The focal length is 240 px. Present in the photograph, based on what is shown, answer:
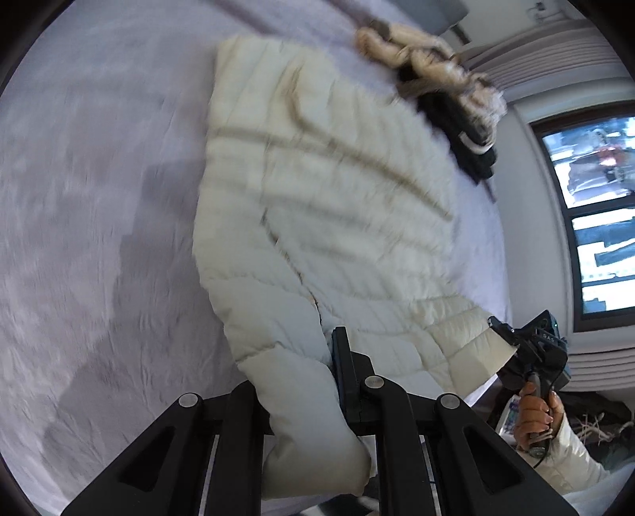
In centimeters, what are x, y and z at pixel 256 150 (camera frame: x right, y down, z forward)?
(-6.4, -12.2, 22.1)

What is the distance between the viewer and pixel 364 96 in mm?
335

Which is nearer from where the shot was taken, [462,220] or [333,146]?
[333,146]

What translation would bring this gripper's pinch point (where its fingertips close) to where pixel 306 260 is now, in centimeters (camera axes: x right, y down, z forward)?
(-1.3, -4.5, 9.5)

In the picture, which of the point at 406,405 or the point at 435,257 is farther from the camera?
the point at 435,257

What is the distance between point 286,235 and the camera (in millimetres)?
220

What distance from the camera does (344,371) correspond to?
0.09m

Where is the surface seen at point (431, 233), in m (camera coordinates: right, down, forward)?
(0.183, -0.061, 0.371)

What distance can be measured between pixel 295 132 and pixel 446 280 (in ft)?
1.11

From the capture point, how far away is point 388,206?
318 mm

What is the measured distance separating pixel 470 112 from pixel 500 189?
691mm

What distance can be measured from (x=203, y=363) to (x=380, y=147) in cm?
34.4

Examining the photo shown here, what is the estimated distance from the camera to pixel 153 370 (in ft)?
0.49

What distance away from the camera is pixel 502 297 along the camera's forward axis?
689mm

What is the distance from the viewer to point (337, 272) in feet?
0.81

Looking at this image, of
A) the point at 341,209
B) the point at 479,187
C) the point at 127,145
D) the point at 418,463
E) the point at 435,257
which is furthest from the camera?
the point at 479,187

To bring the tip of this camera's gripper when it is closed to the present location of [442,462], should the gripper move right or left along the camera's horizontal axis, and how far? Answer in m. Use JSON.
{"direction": "right", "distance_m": 0.036}

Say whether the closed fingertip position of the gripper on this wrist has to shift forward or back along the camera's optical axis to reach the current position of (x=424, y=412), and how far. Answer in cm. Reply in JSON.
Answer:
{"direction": "back", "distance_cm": 6.2}

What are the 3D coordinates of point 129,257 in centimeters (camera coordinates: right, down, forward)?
(-15.4, -1.1, 15.5)

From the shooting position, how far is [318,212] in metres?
0.25

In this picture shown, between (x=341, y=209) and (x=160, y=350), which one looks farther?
(x=341, y=209)

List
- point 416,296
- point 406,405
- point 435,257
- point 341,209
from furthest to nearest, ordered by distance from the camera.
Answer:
point 435,257
point 416,296
point 341,209
point 406,405

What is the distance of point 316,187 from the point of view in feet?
0.83

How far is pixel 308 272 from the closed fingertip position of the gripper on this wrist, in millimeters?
99

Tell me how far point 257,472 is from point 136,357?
6.33 inches

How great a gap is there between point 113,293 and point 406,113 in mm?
546

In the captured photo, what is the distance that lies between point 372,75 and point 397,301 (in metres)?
0.53
